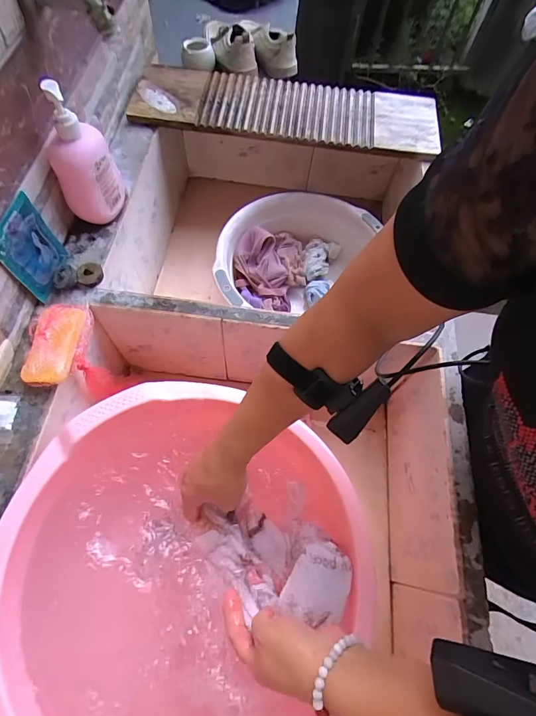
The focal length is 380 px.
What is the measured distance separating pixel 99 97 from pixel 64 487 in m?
0.617

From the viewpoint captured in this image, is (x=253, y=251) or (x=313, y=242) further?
(x=313, y=242)

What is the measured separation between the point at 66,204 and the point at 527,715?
2.319 ft

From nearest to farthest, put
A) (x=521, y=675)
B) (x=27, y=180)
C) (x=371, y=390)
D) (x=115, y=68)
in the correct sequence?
1. (x=521, y=675)
2. (x=371, y=390)
3. (x=27, y=180)
4. (x=115, y=68)

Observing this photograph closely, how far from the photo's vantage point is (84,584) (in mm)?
414

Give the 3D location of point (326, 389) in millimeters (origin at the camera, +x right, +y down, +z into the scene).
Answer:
(53, 29, 348)

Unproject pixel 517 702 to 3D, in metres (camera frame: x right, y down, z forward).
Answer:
(0.141, 0.195, 0.217)

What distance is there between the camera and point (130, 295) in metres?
0.544

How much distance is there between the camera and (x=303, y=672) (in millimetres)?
316

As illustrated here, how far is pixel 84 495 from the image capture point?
455 mm

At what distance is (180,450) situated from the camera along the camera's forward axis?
494mm

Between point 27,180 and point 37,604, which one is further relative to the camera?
point 27,180

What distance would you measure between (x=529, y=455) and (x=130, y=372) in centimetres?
62.5

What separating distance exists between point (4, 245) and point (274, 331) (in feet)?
1.137

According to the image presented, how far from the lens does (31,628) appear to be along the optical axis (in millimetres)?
386

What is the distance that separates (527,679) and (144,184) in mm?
768

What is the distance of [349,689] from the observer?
284 millimetres

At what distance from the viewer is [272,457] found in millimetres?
494

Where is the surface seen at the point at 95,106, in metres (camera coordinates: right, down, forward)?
(-0.286, -0.417, 0.636)

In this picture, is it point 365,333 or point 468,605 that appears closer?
point 365,333

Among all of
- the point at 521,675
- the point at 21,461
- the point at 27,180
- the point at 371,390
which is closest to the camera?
the point at 521,675

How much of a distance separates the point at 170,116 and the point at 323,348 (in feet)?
2.062

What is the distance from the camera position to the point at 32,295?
0.515m
